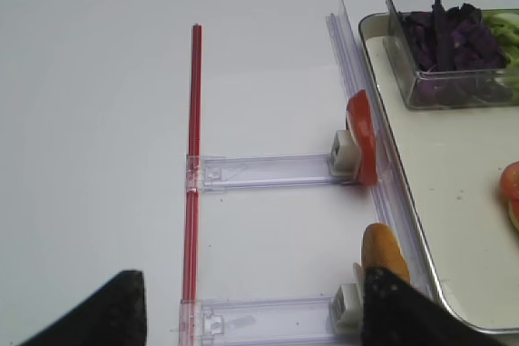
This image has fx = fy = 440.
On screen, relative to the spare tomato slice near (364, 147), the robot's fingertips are lower.
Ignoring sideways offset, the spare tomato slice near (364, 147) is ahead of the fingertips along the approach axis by 25 centimeters.
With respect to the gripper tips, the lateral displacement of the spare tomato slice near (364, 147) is 9 centimeters to the right.
